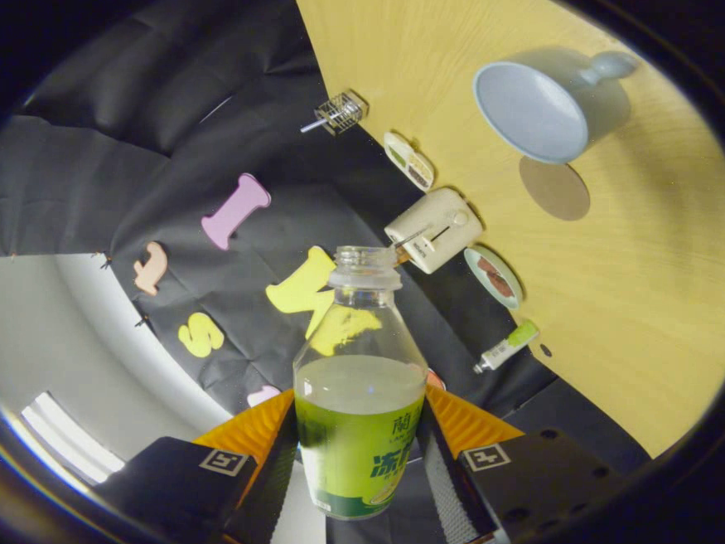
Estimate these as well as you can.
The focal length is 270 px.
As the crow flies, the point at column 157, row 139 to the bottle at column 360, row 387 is 111.0 cm.
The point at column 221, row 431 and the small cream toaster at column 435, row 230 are 50.4 cm apart.
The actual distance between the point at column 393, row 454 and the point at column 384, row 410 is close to 3.7 cm.
